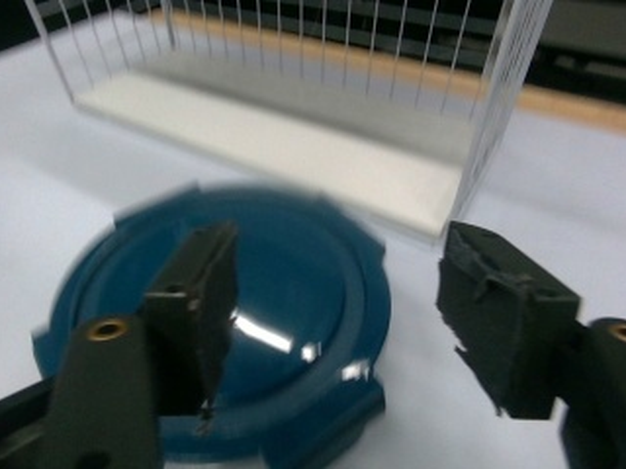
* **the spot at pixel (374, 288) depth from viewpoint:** 19 centimetres.
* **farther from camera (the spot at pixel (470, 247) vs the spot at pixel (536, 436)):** The spot at pixel (536, 436).
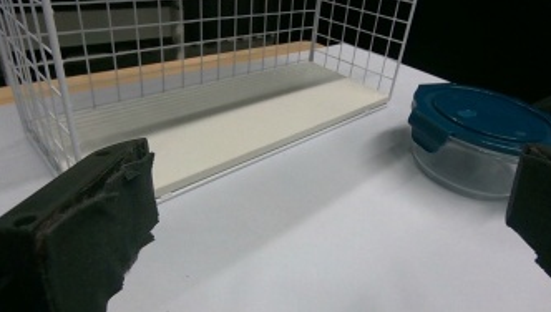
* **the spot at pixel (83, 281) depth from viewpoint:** 6 centimetres.
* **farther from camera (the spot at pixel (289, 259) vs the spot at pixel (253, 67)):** The spot at pixel (253, 67).
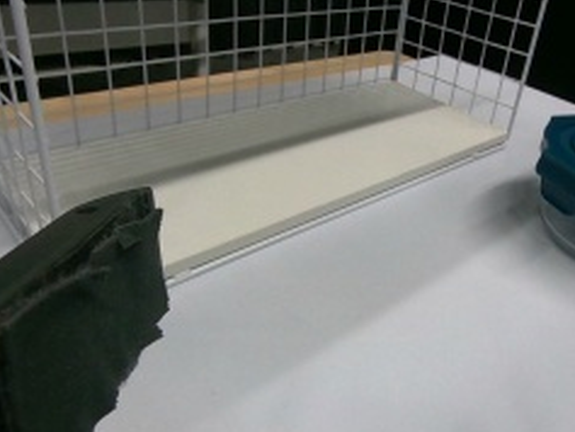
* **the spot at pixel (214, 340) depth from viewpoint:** 27 centimetres.
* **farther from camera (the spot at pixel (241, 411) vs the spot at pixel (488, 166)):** The spot at pixel (488, 166).
